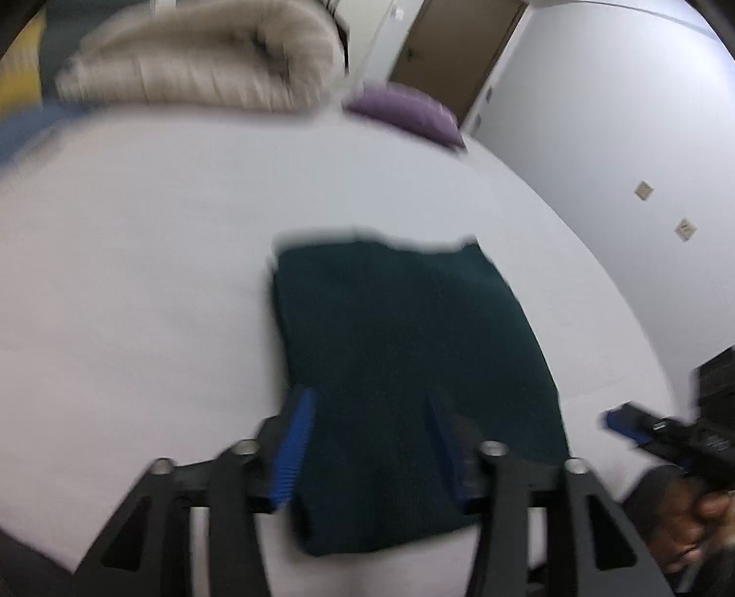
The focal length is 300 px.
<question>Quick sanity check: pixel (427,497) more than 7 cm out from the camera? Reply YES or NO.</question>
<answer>YES</answer>
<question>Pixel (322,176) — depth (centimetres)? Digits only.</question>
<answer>42.8</answer>
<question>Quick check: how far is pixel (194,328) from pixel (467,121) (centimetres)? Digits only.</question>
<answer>291.8</answer>
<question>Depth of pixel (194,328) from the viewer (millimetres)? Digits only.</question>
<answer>191</answer>
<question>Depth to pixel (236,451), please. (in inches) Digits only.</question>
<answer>2.8</answer>
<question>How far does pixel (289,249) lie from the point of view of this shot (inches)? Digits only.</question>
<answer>9.2</answer>
